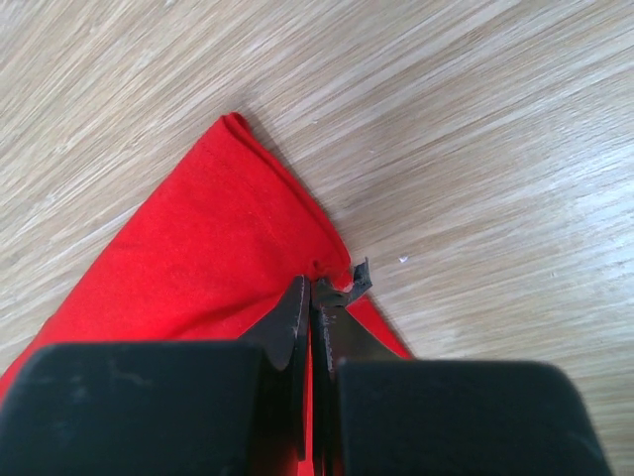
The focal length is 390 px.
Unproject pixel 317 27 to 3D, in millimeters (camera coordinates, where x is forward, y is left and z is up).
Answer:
(149, 0, 81)

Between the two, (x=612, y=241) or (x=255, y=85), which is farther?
(x=255, y=85)

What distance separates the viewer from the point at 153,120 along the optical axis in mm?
189

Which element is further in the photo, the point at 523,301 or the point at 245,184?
the point at 245,184

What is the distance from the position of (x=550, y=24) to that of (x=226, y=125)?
0.126m

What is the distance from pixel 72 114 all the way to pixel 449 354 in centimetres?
22.6

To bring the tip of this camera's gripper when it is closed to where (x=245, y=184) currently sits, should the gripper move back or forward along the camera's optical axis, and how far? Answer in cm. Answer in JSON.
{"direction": "forward", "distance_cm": 2.8}

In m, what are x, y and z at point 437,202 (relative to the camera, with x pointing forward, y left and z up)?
(0.152, -0.047, 0.014)

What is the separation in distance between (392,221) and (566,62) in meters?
0.079

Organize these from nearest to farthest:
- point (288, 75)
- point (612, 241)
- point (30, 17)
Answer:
1. point (612, 241)
2. point (288, 75)
3. point (30, 17)

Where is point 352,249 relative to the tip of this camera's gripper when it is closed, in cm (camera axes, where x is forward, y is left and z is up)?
(2.1, -1.8, 1.3)

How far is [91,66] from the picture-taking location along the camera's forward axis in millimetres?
192

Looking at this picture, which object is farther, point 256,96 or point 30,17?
point 30,17

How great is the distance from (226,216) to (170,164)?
0.041 m

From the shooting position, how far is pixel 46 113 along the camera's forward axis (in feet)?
0.698

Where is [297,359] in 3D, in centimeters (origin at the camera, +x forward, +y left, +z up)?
(7.3, 0.4, -2.3)

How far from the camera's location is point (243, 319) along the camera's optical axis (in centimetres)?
20.6

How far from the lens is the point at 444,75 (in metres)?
0.138

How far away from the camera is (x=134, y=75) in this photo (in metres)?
0.185

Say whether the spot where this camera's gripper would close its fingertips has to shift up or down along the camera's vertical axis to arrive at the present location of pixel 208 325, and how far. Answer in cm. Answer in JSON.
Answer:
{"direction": "down", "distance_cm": 3.1}

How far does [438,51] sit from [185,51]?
109 mm

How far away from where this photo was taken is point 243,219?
0.600 ft

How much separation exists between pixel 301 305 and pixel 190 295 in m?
0.120

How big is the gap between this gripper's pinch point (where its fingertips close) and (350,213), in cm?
3.7

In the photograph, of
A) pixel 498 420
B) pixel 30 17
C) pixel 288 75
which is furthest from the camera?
pixel 30 17

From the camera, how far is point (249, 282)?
7.62 inches

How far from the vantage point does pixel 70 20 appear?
0.619ft
